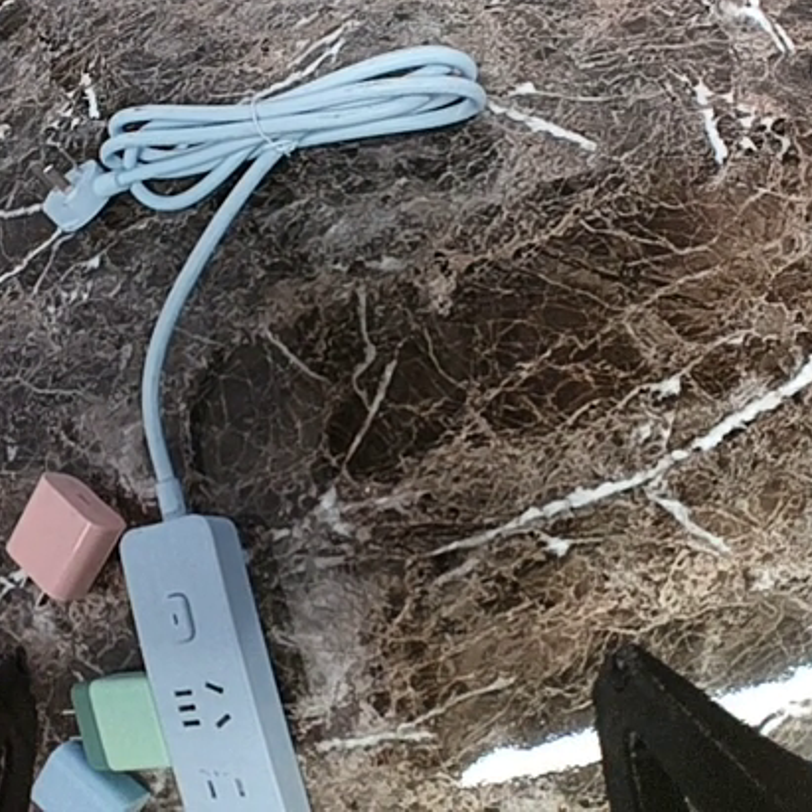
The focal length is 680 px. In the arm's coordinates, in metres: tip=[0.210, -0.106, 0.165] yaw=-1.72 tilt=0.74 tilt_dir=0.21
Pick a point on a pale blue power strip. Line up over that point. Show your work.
Pale blue power strip: pixel (210, 656)
Where the gripper would land: (452, 590)
Gap right in the picture ≈ -0.087 m
Gap up in the picture ≈ -0.024 m
Picture right, in the arm's axes = (cos(yaw), sin(yaw)) = (cos(-1.72), sin(-1.72)) = (-0.149, -0.989)
Picture up, in the arm's axes = (-sin(yaw), cos(yaw)) = (0.989, -0.149)
Move = gap right × picture right + gap up × picture up = -0.087 × (-0.149, -0.989) + (-0.024) × (0.989, -0.149) = (-0.011, 0.090) m
Target = tip + move = (0.210, -0.106) + (-0.011, 0.090) = (0.199, -0.016) m
Distance to move = √((-0.011)² + 0.090²) = 0.091 m
Already lined up (within 0.02 m)? 0.091 ≥ 0.02, so no
